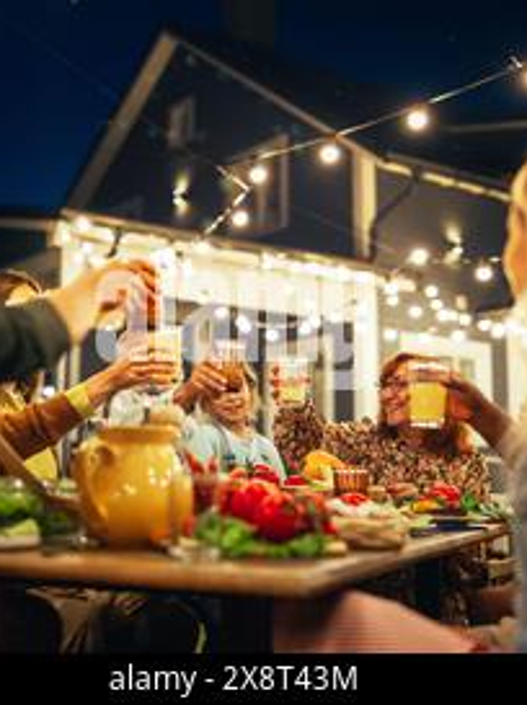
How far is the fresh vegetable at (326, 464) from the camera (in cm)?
373.8
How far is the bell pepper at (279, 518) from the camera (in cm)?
189.6
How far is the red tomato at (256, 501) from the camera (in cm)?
196.5
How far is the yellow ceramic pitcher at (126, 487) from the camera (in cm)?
193.1
